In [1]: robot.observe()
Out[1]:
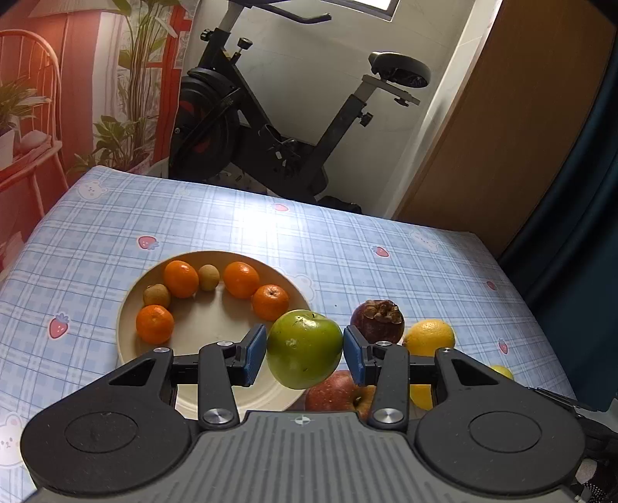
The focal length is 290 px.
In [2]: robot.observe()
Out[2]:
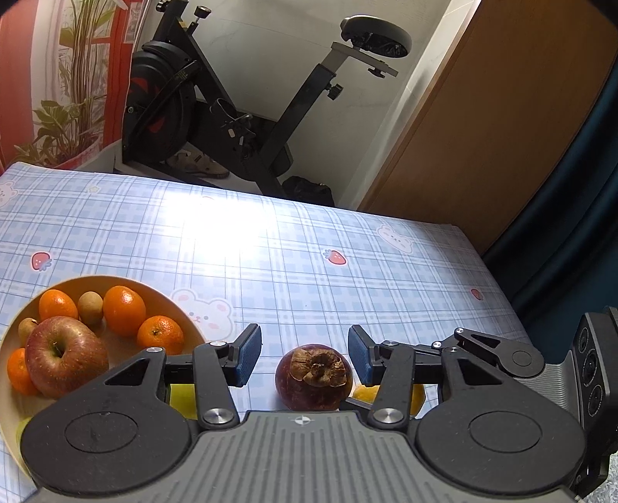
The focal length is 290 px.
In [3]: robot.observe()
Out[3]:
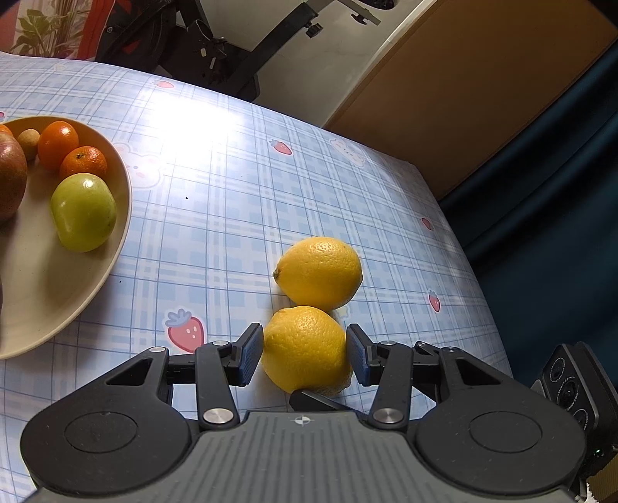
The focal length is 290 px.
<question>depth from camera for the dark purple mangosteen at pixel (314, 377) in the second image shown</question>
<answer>190 mm.</answer>
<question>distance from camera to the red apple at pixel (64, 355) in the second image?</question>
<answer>125 mm.</answer>
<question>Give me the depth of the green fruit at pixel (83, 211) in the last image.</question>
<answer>124 mm.</answer>
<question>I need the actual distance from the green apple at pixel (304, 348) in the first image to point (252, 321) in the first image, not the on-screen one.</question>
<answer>165 mm.</answer>
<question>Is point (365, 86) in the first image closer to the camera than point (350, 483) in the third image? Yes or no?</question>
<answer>No.</answer>
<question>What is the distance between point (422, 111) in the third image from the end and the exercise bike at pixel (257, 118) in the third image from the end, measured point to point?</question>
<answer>667 mm.</answer>
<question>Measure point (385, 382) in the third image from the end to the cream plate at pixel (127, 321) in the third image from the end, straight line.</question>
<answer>245 mm.</answer>
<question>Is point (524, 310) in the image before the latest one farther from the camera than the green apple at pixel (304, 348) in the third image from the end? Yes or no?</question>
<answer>Yes.</answer>
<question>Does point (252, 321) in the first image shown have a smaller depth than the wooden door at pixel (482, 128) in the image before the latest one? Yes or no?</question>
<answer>Yes.</answer>
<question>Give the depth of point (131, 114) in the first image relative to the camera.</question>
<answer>714 mm.</answer>
